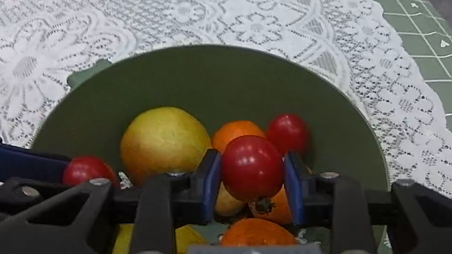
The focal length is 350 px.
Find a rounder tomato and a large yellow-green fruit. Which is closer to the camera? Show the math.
Rounder tomato: at (252, 169), depth ≈ 14.0 cm
Large yellow-green fruit: at (163, 139), depth ≈ 20.6 cm
Compare the depths: 14.0 < 20.6
Answer: rounder tomato
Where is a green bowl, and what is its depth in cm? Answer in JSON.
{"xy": [221, 84], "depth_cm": 25.0}
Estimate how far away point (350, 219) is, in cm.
7.4
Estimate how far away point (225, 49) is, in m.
0.243
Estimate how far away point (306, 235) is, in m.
0.211
